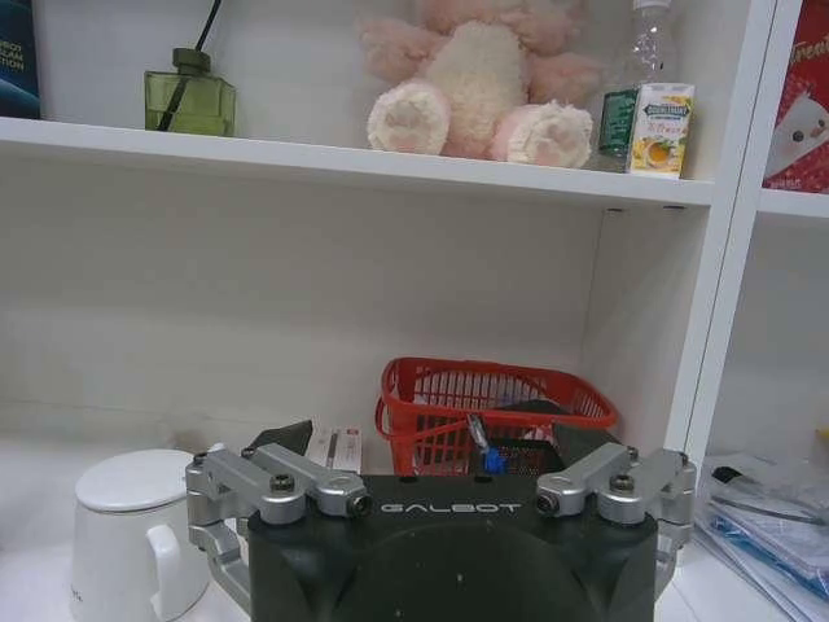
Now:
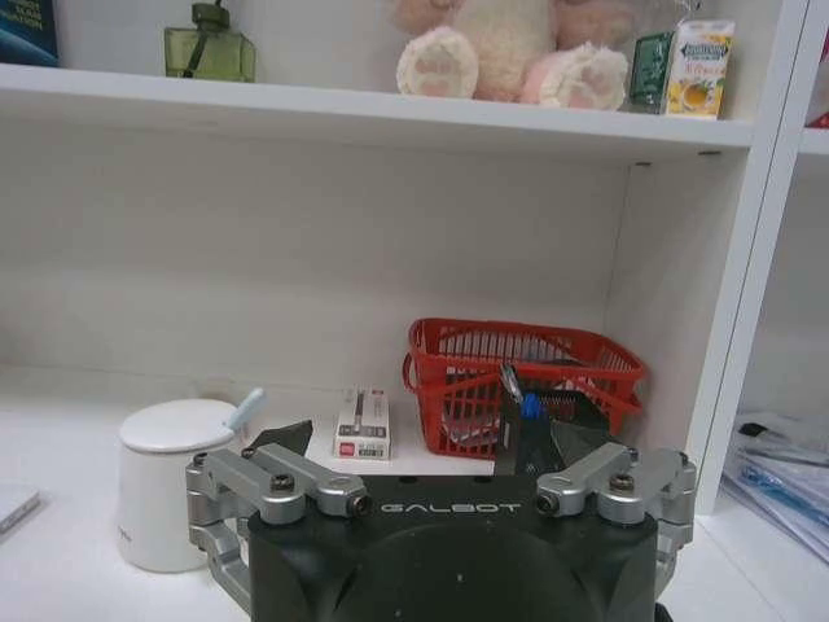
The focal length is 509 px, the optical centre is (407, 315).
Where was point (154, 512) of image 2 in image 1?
[108, 573]
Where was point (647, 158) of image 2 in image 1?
[617, 207]
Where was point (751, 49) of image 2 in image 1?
[711, 112]
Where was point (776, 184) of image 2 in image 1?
[737, 241]
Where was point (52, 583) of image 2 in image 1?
out of view
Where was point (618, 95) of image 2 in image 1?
[584, 151]
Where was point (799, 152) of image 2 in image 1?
[758, 210]
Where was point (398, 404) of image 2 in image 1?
[373, 444]
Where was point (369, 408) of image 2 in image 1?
[342, 450]
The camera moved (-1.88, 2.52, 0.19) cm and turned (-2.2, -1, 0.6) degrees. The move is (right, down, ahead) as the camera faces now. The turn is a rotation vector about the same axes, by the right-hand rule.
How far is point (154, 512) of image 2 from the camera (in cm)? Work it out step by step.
Match in image 1: (108, 573)
Lens distortion: small
Corrected for the turn = (108, 573) rotated by (2.2, 1, -0.6) degrees = (128, 549)
Parallax in y = 549 - 512 = 37 px
Pixels from centre = 549 - 315 = 234 px
Depth = (focal length * move down - pixels from centre * move ahead) / parallax = (509 * 2.52 - 234 * 0.19) / 37 = (1282.68 - 44.46) / 37 = 1238.22 / 37 = 33.5 cm
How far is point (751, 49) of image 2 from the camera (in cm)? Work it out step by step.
Match in image 1: (711, 112)
Lens distortion: small
Corrected for the turn = (711, 112) rotated by (2.2, 1, -0.6) degrees = (726, 83)
Parallax in y = 83 - 49 = 34 px
Pixels from centre = 83 - 315 = -232 px
Depth = (focal length * move down - pixels from centre * move ahead) / parallax = (509 * 2.52 - (-232) * 0.19) / 34 = (1282.68 - (-44.08)) / 34 = 1326.76 / 34 = 39.0 cm
